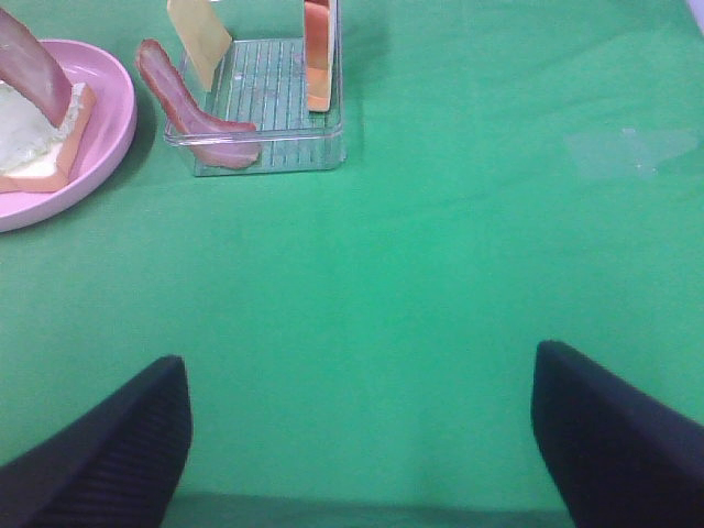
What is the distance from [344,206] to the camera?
0.414 meters

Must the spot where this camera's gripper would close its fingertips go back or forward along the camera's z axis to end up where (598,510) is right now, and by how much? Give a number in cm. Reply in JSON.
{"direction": "back", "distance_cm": 2.6}

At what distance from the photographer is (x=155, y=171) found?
44.2 cm

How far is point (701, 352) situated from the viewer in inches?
13.29

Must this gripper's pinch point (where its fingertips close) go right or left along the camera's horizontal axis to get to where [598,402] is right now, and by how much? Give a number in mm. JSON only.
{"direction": "right", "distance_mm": 41}

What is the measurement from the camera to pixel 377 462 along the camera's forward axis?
31.1 centimetres

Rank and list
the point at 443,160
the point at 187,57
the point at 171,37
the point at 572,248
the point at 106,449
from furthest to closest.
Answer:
the point at 171,37 > the point at 187,57 > the point at 443,160 > the point at 572,248 > the point at 106,449

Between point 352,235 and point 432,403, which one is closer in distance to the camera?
point 432,403

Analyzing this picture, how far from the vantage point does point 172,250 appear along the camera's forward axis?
1.308 feet

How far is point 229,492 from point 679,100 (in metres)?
0.448

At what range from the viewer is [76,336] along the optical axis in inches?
14.34

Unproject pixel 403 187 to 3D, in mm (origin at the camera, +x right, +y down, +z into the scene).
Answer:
(40, -43, 421)

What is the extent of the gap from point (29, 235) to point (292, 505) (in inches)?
10.91

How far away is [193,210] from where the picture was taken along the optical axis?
1.372 feet

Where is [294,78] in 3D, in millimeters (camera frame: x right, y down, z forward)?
(-51, -148, 496)

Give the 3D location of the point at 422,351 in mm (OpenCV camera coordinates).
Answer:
(45, 68, 347)

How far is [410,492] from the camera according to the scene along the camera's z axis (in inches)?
11.90

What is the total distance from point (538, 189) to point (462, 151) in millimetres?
66

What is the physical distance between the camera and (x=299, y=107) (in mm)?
475

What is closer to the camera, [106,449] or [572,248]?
[106,449]

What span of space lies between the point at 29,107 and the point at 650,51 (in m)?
0.528

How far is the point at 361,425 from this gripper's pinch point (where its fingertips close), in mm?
216

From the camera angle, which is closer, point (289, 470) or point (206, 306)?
point (289, 470)

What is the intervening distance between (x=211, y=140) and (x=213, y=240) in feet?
0.241

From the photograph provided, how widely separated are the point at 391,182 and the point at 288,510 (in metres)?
0.238

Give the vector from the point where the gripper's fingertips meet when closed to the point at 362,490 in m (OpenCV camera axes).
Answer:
(0.006, 0.104, 0.183)

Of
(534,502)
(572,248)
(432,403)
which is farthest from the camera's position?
(572,248)
